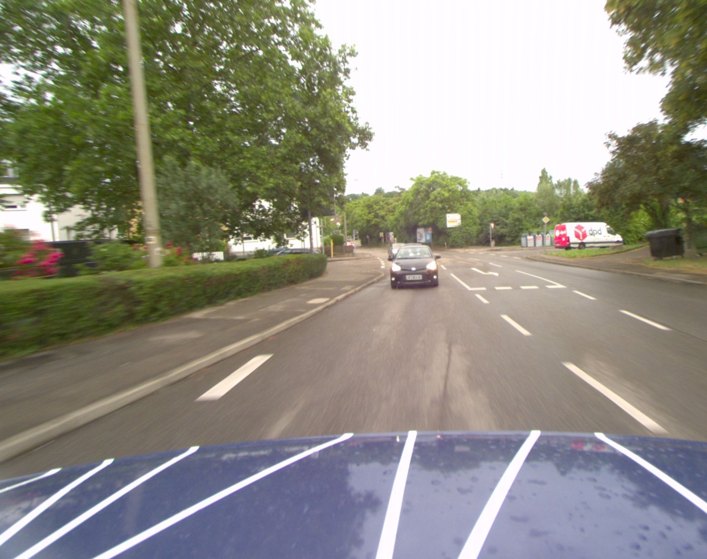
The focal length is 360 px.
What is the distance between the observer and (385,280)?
672 inches

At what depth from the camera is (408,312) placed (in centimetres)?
881

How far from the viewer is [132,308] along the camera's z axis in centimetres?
769

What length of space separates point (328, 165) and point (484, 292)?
356 inches

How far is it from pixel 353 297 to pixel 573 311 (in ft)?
21.5

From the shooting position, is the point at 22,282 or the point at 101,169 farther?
the point at 101,169

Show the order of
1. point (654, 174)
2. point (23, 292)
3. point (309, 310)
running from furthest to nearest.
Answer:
point (654, 174) > point (309, 310) > point (23, 292)

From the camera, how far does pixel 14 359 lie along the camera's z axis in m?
6.29

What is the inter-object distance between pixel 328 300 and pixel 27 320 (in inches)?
244

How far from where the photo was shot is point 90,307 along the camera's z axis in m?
7.11

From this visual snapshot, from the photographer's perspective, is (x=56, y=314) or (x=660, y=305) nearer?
(x=56, y=314)

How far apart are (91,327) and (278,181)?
26.4ft

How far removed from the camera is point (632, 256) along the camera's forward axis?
1759cm

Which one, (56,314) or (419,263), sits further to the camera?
(419,263)

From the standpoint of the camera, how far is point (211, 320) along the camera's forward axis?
9.00 metres

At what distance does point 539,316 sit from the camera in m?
7.05

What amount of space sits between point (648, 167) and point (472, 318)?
14.7 m

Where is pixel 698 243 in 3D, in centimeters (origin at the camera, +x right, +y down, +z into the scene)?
(1441, -142, 1298)

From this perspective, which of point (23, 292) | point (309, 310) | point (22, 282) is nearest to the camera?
point (23, 292)

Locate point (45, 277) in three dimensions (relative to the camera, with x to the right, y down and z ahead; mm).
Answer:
(-5114, -84, 7202)

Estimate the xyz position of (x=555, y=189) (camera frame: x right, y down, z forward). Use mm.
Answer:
(29865, -13028, 48551)

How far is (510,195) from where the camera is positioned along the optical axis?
58134 millimetres

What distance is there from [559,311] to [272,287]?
8.86m
